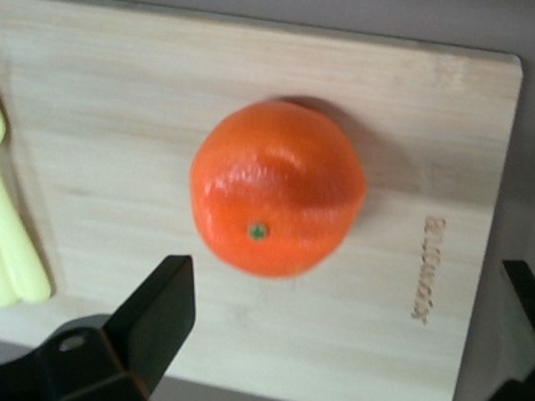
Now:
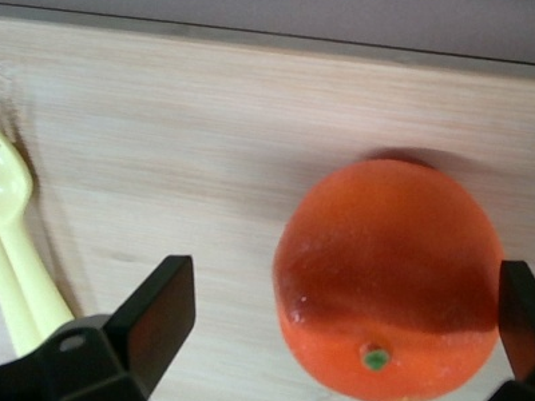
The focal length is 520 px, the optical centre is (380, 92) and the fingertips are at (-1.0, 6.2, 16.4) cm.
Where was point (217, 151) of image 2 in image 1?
[156, 100]
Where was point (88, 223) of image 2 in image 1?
[50, 163]
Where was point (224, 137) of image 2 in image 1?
[161, 88]
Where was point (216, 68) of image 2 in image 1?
[155, 34]
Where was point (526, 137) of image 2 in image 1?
[381, 87]
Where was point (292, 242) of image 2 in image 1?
[203, 155]
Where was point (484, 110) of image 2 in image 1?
[350, 67]
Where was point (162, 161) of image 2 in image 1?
[112, 109]
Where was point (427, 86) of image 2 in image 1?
[309, 48]
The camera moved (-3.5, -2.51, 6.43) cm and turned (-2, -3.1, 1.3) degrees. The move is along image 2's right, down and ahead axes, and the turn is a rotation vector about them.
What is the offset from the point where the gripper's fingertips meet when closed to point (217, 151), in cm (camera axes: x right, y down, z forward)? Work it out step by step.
In image 1: (156, 100)
Lens distortion: small
Corrected for the turn = (156, 100) rotated by (2, 3.1, -1.3) degrees = (189, 87)
Disparity in y = 87 − 151 = -64 px
Pixels from centre = 87 − 92 = -5 px
Depth = (focal length × move down − pixels from centre × move ahead) / disparity = (520 × (-2.51) − (-5) × 6.43) / (-64) = (-1305.2 − (-32.15)) / (-64) = -1273.05 / (-64) = 19.9 cm
Right of the camera = (x − centre x) × depth / focal length = (217 − 380) × 19.9 / 520 = -6.2 cm
Down from the camera = (y − centre y) × depth / focal length = (151 − 92) × 19.9 / 520 = 2.3 cm
From the fingertips = (right, down, depth) − fingertips = (-6.2, 2.3, 19.9) − (-1.0, 6.2, 16.4) = (-5.2, -3.9, 3.5) cm
Between the fingers? no
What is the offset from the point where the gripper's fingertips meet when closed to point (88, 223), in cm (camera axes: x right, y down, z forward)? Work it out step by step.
In image 1: (50, 163)
Lens distortion: small
Corrected for the turn = (50, 163) rotated by (2, 3.1, -1.3) degrees = (91, 150)
Disparity in y = 150 − 223 = -73 px
Pixels from centre = 150 − 92 = 58 px
Depth = (focal length × move down − pixels from centre × move ahead) / disparity = (520 × (-2.51) − 58 × 6.43) / (-73) = (-1305.2 − 372.94) / (-73) = -1678.14 / (-73) = 23.0 cm
Right of the camera = (x − centre x) × depth / focal length = (88 − 380) × 23.0 / 520 = -12.9 cm
Down from the camera = (y − centre y) × depth / focal length = (223 − 92) × 23.0 / 520 = 5.8 cm
From the fingertips = (right, down, depth) − fingertips = (-12.9, 5.8, 23.0) − (-1.0, 6.2, 16.4) = (-11.9, -0.4, 6.6) cm
Between the fingers? no
